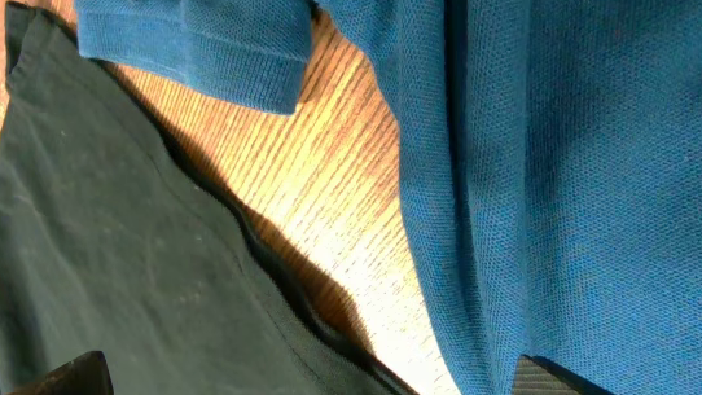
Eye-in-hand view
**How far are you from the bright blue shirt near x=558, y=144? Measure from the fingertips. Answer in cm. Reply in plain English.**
The distance separating the bright blue shirt near x=558, y=144 from the fingertips is 9.2 cm.

